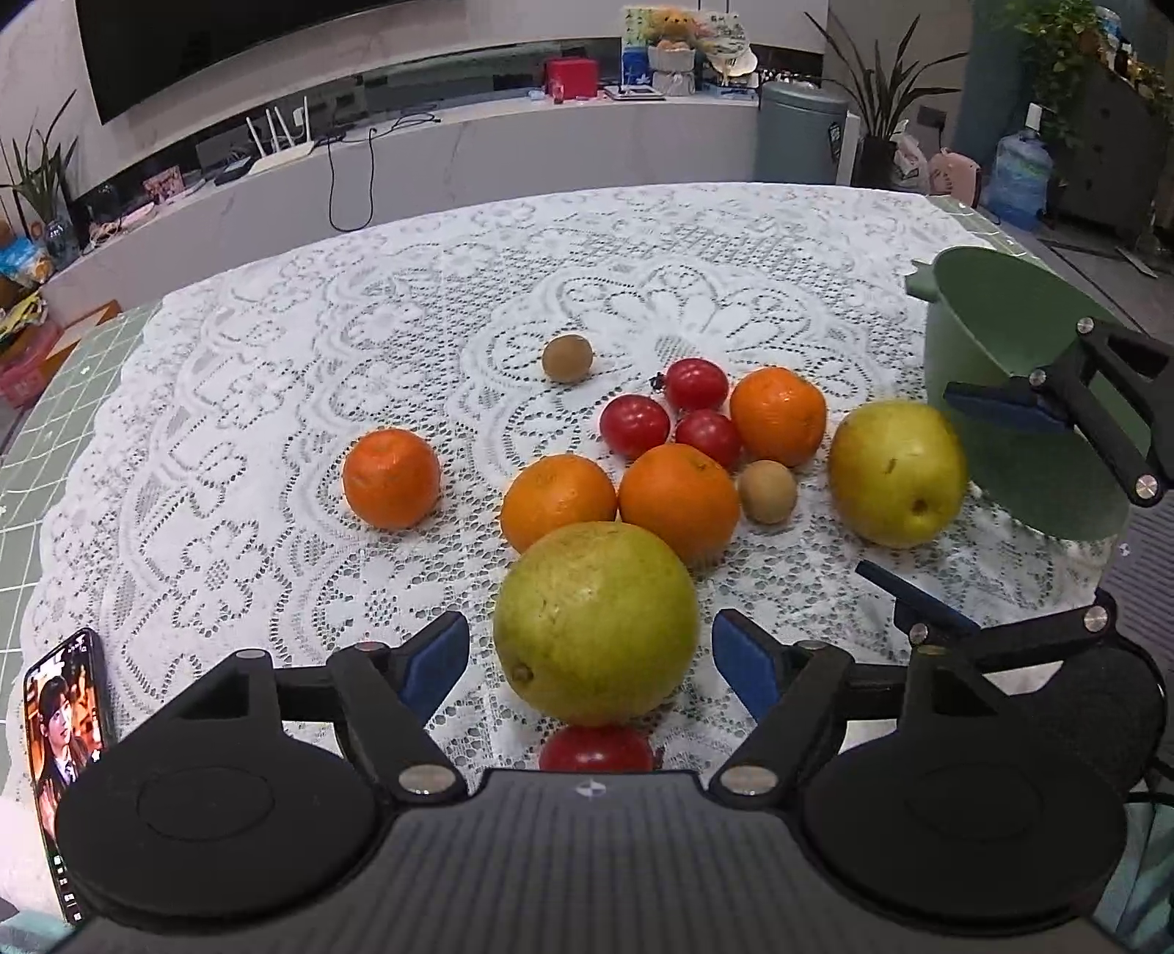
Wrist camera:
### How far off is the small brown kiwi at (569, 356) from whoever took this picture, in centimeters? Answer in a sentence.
From the lens, the small brown kiwi at (569, 356) is about 28.1 centimeters away.

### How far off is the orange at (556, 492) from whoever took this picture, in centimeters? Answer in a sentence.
From the lens, the orange at (556, 492) is about 20.2 centimeters away.

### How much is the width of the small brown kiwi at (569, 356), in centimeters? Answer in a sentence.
To grasp the small brown kiwi at (569, 356), the gripper must open about 2.7 centimeters.

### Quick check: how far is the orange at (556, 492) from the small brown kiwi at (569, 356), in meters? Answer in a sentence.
The straight-line distance between the orange at (556, 492) and the small brown kiwi at (569, 356) is 0.106 meters.

